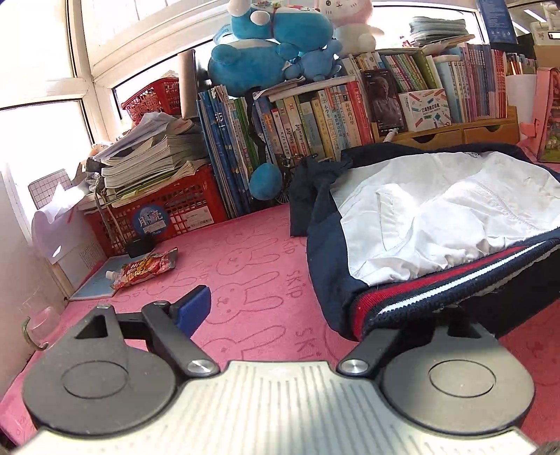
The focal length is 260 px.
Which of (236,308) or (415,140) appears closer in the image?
(236,308)

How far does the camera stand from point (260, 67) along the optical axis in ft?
1.594

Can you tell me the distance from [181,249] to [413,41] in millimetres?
814

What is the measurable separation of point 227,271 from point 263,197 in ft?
0.680

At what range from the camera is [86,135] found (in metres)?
0.636

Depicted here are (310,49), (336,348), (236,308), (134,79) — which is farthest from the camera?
(134,79)

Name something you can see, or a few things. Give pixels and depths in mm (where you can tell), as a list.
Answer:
- red-and-white striped hem (440, 283)
- pink mat (244, 266): 383 mm
- red basket (164, 210): 563 mm
- navy jacket (412, 223)
- snack packet (147, 268): 422 mm

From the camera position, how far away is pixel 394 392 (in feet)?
0.149

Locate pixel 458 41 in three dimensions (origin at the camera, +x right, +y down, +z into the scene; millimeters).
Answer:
(502, -521, 459)

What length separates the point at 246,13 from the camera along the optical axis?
0.427m

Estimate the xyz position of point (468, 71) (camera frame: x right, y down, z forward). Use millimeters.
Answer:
(504, -413, 466)

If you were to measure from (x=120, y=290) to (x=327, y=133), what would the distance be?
21.73 inches

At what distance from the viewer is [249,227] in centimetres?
52.0

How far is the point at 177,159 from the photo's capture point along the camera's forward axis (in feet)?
1.598

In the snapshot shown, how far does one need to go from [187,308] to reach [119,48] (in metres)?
0.873

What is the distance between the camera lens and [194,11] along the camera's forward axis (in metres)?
0.531

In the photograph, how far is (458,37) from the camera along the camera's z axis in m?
0.457

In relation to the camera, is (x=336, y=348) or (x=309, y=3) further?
(x=309, y=3)
